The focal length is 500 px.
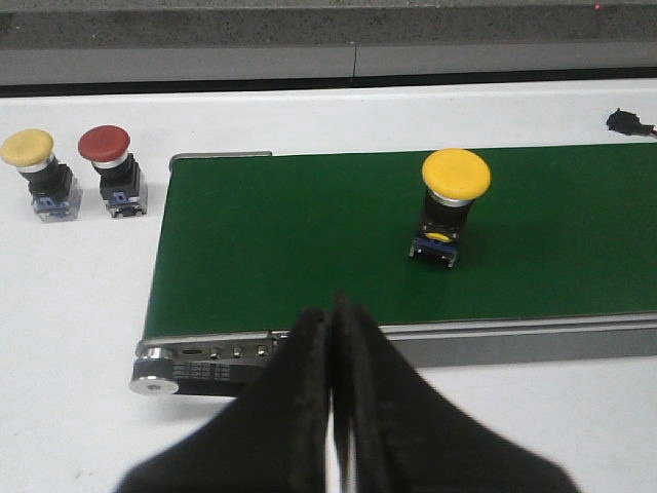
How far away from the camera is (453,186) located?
0.918 feet

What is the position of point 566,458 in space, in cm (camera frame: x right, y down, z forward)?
(15.4, 15.3, 33.0)

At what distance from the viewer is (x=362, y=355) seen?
0.091 meters

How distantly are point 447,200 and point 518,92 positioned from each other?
334mm

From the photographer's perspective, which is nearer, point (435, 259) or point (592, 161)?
point (435, 259)

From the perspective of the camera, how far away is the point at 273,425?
0.226 ft

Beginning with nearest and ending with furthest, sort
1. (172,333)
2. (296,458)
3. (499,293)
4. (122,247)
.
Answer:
(296,458)
(172,333)
(499,293)
(122,247)

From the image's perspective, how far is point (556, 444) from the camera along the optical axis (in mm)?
336

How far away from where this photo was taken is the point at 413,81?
57.5cm

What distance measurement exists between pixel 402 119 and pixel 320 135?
0.296ft

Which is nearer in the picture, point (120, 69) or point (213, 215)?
point (213, 215)

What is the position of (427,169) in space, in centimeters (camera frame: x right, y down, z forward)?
(5.6, -3.1, 28.8)

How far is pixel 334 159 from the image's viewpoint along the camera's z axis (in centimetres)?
39.8

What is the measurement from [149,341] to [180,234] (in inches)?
3.15

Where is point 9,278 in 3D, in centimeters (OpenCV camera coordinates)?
(-25.4, 4.4, 40.4)

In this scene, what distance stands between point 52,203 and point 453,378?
0.349 meters

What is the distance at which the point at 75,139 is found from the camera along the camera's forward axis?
505 mm

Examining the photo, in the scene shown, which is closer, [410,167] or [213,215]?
[213,215]

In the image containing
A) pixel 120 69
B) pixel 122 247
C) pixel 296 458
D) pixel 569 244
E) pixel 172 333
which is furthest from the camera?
pixel 120 69

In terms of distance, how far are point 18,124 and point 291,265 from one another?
0.364m

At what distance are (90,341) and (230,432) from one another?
0.353 m

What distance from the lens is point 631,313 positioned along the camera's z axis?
0.321 meters

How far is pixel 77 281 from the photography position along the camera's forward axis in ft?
1.326
